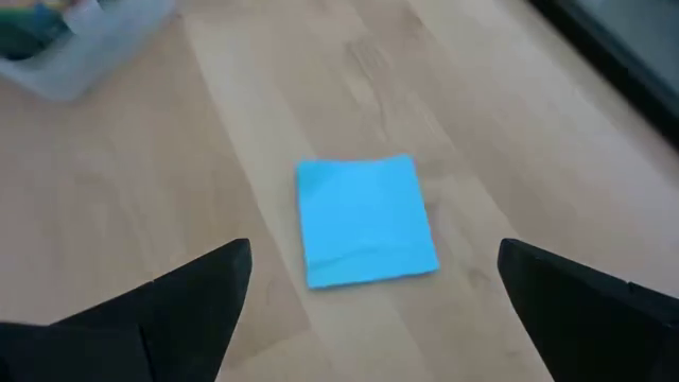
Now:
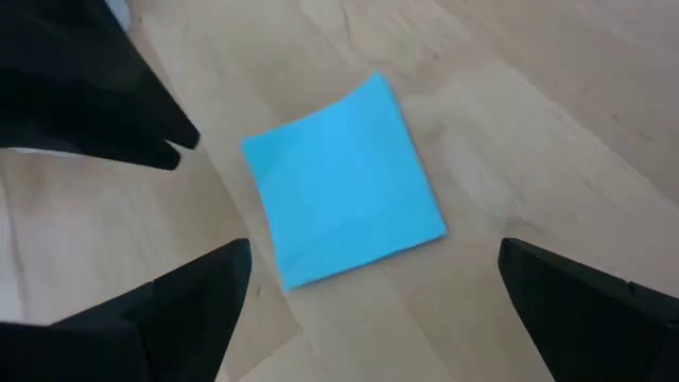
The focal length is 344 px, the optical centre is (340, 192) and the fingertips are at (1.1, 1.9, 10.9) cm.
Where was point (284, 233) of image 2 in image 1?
[315, 241]
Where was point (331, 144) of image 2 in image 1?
[366, 188]
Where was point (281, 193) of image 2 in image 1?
[318, 209]
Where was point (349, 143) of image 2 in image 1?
[380, 192]
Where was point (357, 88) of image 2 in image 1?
[390, 157]
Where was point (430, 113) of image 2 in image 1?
[432, 191]
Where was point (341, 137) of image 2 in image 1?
[374, 186]
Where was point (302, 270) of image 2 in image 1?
[327, 274]
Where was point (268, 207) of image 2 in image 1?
[304, 216]
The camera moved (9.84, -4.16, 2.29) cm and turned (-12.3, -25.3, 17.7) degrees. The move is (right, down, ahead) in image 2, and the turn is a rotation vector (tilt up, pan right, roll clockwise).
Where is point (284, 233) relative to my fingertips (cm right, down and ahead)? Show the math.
Same point in image 1: (315, 241)
Lens distortion: small
Without the rotation = (315, 241) rotated by (12.3, 25.3, -17.7) degrees = (476, 148)
Disparity in x = 476 − 284 = 192 px
Pixels from centre = 476 − 340 = 136 px
Depth = (focal length × move right − pixels from centre × move ahead) ÷ disparity = (344 × 9.84 − 136 × 2.29) ÷ 192 = (3384.96 − 311.44) ÷ 192 = 3073.52 ÷ 192 = 16.0 cm
Right of the camera = (x − centre x) × depth ÷ focal length = (284 − 340) × 16.0 ÷ 344 = -2.6 cm
Down from the camera = (y − centre y) × depth ÷ focal length = (233 − 192) × 16.0 ÷ 344 = 1.9 cm
Offset = (right, down, depth) − fingertips = (-2.6, 1.9, 16.0) − (1.1, 1.9, 10.9) = (-3.7, 0.0, 5.1) cm
Is that point where the fingertips would close? no
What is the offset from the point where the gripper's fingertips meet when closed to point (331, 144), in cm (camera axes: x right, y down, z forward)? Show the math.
Same point in image 1: (366, 188)
Lens distortion: small
Without the rotation = (366, 188) rotated by (12.3, 25.3, -17.7) degrees = (521, 71)
Disparity in x = 521 − 331 = 190 px
Pixels from centre = 521 − 340 = 181 px
Depth = (focal length × move right − pixels from centre × move ahead) ÷ disparity = (344 × 9.84 − 181 × 2.29) ÷ 190 = (3384.96 − 414.49) ÷ 190 = 2970.47 ÷ 190 = 15.6 cm
Right of the camera = (x − centre x) × depth ÷ focal length = (331 − 340) × 15.6 ÷ 344 = -0.4 cm
Down from the camera = (y − centre y) × depth ÷ focal length = (144 − 192) × 15.6 ÷ 344 = -2.2 cm
Offset = (right, down, depth) − fingertips = (-0.4, -2.2, 15.6) − (1.1, 1.9, 10.9) = (-1.5, -4.1, 4.7) cm
Is that point where the fingertips would close? no
